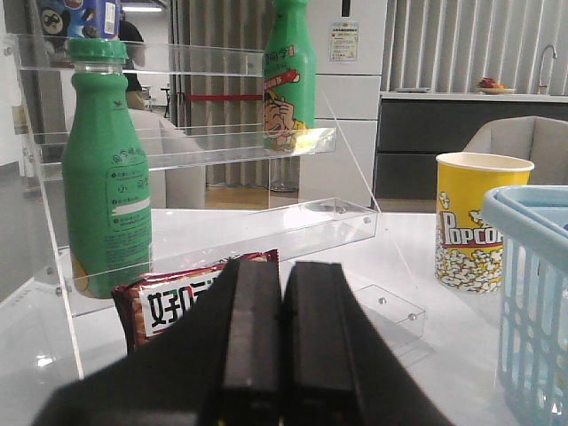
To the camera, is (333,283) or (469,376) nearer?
(333,283)

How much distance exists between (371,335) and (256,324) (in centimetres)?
2.2

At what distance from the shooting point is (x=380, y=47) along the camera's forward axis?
10.618 feet

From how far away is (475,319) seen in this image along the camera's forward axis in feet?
1.75

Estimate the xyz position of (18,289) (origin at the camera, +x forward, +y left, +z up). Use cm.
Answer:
(58.9, 35.8, -12.9)

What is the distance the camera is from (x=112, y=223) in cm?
34.2

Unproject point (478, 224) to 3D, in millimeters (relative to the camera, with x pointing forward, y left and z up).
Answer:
(564, -250, -40)

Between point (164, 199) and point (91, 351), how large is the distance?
121.3 cm

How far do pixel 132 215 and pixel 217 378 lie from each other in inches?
11.98

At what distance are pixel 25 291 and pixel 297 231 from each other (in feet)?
1.27

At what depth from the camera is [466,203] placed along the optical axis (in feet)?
1.85

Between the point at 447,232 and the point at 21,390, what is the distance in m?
0.52

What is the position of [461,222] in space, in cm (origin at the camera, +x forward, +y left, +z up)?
(57.4, -23.2, -3.8)

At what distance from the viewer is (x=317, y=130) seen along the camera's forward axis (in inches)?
21.32

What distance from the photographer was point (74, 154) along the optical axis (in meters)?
0.34

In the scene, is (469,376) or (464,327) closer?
(469,376)

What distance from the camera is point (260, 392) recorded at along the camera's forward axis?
2.69 inches

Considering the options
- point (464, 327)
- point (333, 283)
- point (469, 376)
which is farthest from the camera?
point (464, 327)

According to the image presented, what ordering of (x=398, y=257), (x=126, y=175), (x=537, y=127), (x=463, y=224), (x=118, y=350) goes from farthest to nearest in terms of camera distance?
(x=537, y=127), (x=398, y=257), (x=463, y=224), (x=118, y=350), (x=126, y=175)

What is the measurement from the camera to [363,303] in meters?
0.56

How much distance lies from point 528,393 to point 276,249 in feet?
0.78

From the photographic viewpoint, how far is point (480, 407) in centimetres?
38.9

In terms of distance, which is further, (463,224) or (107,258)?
(463,224)
